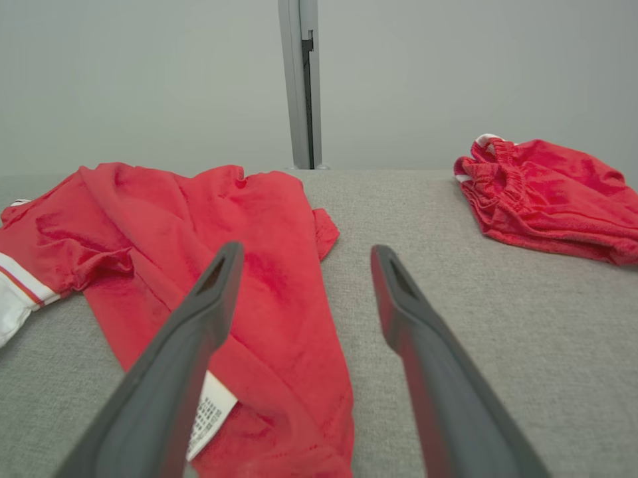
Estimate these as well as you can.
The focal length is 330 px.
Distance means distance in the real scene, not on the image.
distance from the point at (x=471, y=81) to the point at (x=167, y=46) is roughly 22 inches
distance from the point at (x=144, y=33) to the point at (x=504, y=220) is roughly 27 inches
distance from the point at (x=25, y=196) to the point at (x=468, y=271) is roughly 20 inches
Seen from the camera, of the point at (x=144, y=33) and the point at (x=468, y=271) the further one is the point at (x=144, y=33).
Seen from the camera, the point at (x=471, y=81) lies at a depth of 22 inches.
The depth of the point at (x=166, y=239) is 9 inches.
